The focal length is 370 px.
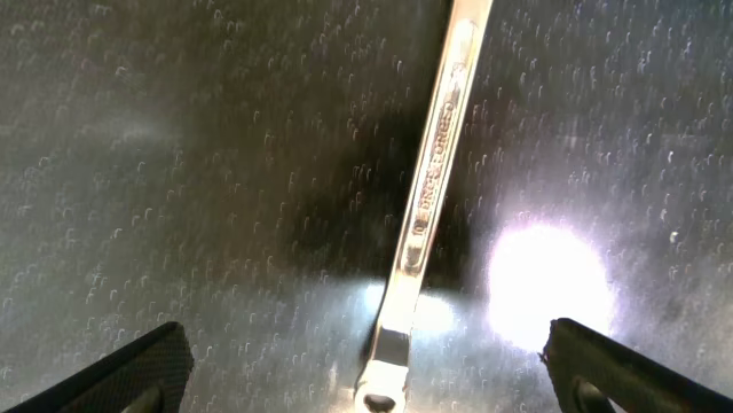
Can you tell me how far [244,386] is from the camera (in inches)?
6.04

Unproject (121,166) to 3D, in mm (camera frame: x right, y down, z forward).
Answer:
(-92, -16, 144)

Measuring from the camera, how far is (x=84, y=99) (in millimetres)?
141

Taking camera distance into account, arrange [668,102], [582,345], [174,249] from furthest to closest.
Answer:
1. [174,249]
2. [668,102]
3. [582,345]

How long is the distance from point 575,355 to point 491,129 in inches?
3.01

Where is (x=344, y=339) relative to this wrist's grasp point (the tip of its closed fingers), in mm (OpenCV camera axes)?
(-6, 16, 49)

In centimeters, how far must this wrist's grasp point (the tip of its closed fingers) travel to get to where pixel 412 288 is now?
4.7

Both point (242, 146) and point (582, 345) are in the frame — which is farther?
point (242, 146)

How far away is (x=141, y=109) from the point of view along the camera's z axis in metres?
0.140

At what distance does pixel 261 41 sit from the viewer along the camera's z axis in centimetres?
13.1

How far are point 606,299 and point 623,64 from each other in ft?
0.268

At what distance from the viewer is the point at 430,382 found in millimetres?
145

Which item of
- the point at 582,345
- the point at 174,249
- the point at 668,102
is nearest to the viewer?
the point at 582,345

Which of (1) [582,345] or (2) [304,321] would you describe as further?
(2) [304,321]

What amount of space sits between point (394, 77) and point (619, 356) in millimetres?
101

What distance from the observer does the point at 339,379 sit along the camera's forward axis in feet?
0.487

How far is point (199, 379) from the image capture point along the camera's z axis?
0.509 feet

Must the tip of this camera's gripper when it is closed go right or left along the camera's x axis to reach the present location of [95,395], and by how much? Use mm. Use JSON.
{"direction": "left", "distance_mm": 50}

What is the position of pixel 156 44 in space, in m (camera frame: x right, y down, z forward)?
(-0.074, -0.060, 0.135)

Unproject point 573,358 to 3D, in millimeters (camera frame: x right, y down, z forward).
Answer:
(47, 33, 81)

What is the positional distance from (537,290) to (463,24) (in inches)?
3.84

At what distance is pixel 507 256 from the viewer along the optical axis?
135mm

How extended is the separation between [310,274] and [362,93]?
7.0cm

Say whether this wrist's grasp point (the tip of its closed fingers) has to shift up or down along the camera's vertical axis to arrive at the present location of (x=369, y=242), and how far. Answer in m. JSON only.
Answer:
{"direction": "up", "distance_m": 0.023}

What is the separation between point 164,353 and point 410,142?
98mm

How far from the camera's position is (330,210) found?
0.138 metres
